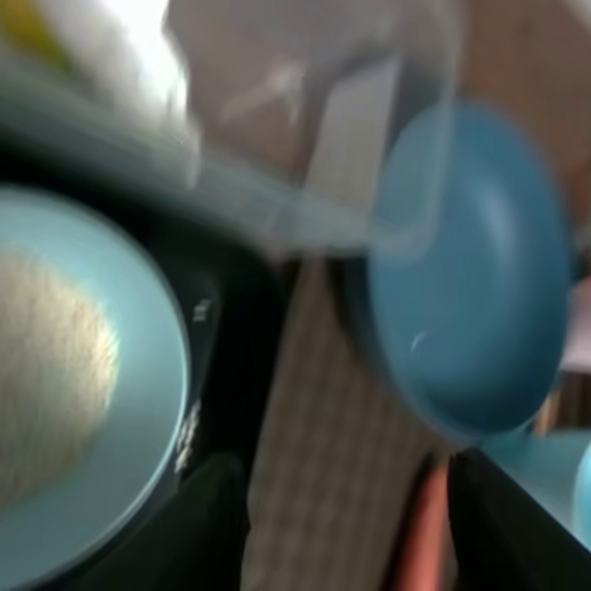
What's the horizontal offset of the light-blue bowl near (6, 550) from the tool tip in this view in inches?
4.7in to the left
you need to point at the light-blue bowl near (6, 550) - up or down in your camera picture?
down
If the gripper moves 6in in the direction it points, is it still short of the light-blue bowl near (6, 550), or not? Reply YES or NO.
NO
